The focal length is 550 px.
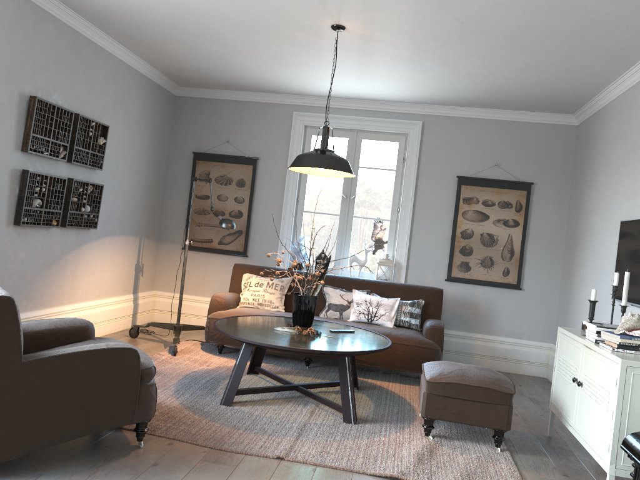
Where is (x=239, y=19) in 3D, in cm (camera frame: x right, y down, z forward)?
(-60, -162, 414)

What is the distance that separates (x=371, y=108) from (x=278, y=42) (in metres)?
1.83

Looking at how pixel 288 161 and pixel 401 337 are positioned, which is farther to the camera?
pixel 288 161

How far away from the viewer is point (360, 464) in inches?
116

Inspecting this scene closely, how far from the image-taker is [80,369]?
2581 mm

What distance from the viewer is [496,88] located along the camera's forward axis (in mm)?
5122

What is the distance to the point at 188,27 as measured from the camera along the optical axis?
4.44 m

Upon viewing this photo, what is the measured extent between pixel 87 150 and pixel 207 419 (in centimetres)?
266

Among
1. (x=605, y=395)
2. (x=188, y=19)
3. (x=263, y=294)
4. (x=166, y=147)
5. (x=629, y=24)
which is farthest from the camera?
(x=166, y=147)

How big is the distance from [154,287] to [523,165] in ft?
14.3

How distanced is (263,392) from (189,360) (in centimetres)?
110

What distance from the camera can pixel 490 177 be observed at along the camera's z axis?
5.92 meters

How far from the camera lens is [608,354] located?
2891mm

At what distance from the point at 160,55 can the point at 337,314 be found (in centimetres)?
299

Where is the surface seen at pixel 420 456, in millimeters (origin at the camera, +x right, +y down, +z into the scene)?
(562, 1233, 3104)

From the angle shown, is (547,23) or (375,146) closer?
(547,23)

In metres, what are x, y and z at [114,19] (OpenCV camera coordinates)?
(-1.64, -1.74, 4.44)

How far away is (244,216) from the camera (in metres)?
6.29

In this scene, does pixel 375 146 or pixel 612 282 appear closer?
pixel 612 282

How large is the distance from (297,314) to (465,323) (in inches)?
102

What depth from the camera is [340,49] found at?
14.9 feet

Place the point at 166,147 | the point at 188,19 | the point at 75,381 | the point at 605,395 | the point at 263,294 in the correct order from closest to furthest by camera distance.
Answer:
the point at 75,381
the point at 605,395
the point at 188,19
the point at 263,294
the point at 166,147

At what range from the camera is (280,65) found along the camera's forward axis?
203 inches
